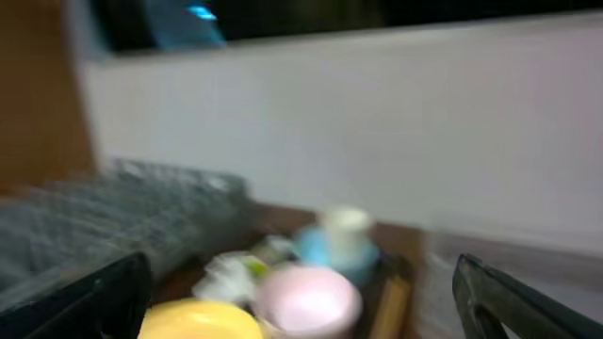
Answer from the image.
Q: Please report the distance between the fingertips and the yellow plate at 189,318.
Options: 896 mm | 559 mm | 217 mm | 348 mm
A: 348 mm
